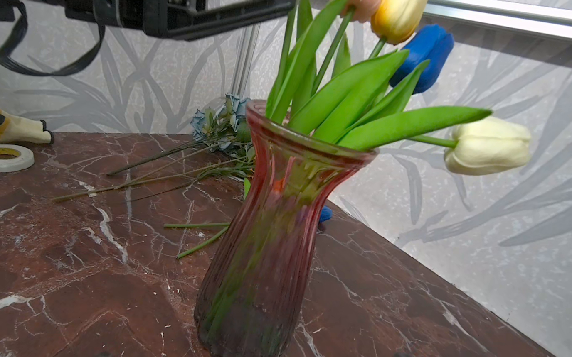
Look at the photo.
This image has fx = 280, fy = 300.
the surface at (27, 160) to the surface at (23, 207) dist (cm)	11.0
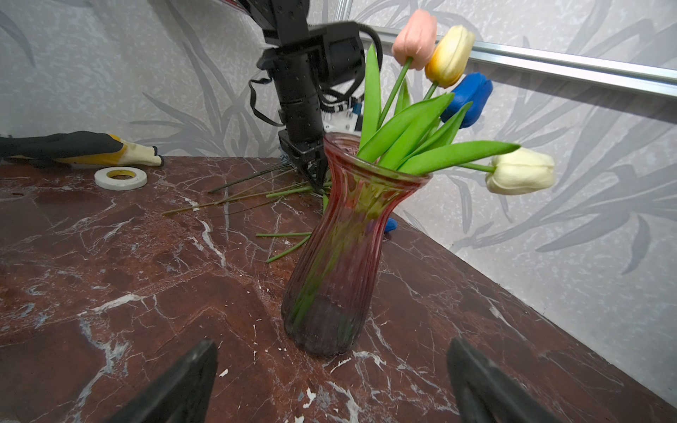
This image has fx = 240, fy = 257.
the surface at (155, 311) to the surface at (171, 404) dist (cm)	25.1
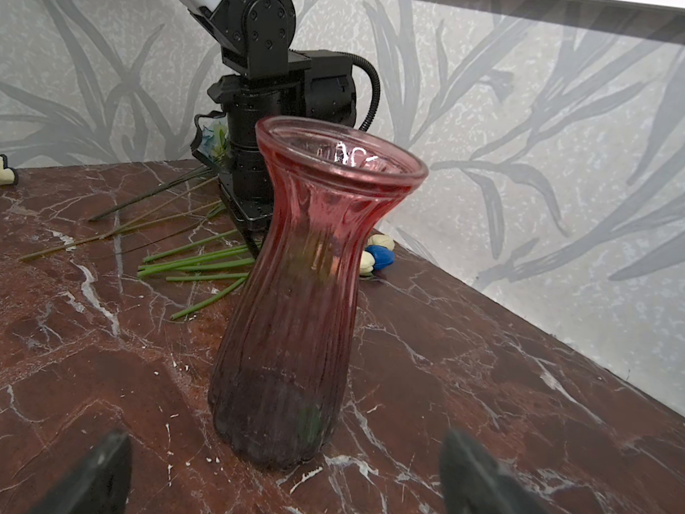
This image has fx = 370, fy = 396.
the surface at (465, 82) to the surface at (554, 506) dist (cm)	51.5
